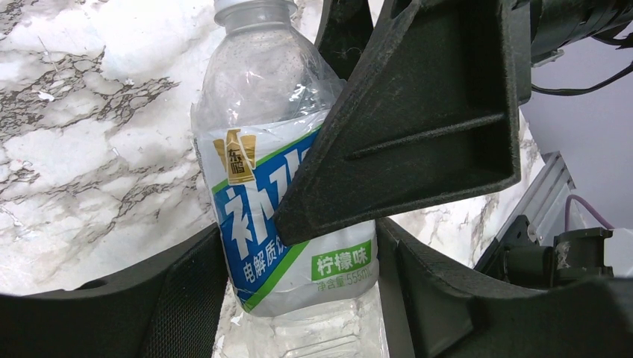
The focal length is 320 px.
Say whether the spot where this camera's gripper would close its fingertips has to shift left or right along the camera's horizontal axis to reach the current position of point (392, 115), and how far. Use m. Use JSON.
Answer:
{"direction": "right", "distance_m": 0.030}

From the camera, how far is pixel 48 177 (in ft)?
0.734

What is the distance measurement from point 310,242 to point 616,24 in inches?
6.30

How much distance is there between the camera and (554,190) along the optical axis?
630 millimetres

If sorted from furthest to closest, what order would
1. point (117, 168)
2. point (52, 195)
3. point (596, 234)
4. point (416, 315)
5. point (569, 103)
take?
1. point (569, 103)
2. point (596, 234)
3. point (117, 168)
4. point (52, 195)
5. point (416, 315)

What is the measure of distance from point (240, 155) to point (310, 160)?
0.074 ft

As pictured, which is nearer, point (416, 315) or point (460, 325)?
point (460, 325)

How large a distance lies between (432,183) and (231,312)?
9.04 inches

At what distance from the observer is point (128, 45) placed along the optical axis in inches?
10.40

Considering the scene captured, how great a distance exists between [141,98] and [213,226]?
0.635 ft

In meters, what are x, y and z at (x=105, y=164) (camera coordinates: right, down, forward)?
(-0.162, -0.014, 0.243)

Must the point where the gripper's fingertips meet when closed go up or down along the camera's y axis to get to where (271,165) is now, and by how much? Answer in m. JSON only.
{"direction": "up", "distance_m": 0.024}

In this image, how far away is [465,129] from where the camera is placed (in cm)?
10.5

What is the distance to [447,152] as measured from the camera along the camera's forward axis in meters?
0.106

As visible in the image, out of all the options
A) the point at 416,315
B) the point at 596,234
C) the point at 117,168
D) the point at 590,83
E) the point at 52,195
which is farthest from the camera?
the point at 590,83

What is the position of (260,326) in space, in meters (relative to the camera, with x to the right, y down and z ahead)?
(-0.023, 0.055, 0.125)

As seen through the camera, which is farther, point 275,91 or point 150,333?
point 275,91

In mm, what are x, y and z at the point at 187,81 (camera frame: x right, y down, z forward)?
(-117, -90, 286)

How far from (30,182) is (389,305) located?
9.79 inches

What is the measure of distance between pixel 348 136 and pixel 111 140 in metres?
0.226

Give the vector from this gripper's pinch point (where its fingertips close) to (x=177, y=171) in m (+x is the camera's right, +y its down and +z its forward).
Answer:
(-0.112, -0.028, 0.121)

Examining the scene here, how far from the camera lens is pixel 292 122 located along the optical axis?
0.341 feet

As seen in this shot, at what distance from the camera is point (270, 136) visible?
4.05 inches

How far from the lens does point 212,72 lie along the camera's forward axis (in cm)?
11.5

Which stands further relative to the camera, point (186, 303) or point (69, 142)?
point (69, 142)

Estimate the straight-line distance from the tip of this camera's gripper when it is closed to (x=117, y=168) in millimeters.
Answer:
180

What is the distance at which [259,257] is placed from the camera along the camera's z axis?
0.111m
